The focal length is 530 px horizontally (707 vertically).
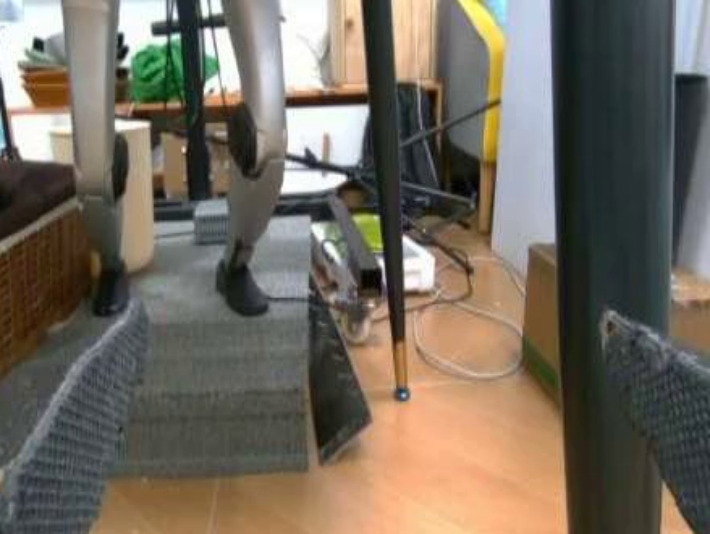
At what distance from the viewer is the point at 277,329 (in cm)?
100.7

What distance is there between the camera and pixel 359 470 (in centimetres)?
84.1

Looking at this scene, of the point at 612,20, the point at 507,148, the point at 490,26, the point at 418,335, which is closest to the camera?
the point at 612,20

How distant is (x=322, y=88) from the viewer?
2.235 metres

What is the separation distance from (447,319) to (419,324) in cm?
7.7

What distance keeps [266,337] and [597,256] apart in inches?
31.27

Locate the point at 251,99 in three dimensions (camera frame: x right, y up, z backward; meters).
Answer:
(-0.179, 0.215, -0.895)

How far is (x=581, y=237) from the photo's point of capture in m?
0.246

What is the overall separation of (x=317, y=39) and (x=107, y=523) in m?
1.943

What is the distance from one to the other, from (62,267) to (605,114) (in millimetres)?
1054

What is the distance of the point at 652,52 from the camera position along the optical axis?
0.777 ft

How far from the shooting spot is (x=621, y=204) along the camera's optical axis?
0.241 meters

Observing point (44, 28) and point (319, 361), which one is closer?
point (319, 361)

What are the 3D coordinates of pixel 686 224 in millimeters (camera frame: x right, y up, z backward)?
(588, 56, -969)

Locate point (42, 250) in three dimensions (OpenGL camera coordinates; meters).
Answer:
(-0.590, 0.025, -0.940)

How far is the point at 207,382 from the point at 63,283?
1.390 feet

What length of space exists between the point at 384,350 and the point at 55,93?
62.78 inches

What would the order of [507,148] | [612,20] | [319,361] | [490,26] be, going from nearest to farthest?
[612,20] → [319,361] → [507,148] → [490,26]

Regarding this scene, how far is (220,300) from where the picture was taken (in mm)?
1138

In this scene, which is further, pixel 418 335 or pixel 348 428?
pixel 418 335

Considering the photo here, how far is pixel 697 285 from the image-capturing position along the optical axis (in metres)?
0.904

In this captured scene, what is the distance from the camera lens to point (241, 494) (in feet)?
2.590

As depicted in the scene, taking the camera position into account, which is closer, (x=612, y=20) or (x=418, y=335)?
(x=612, y=20)
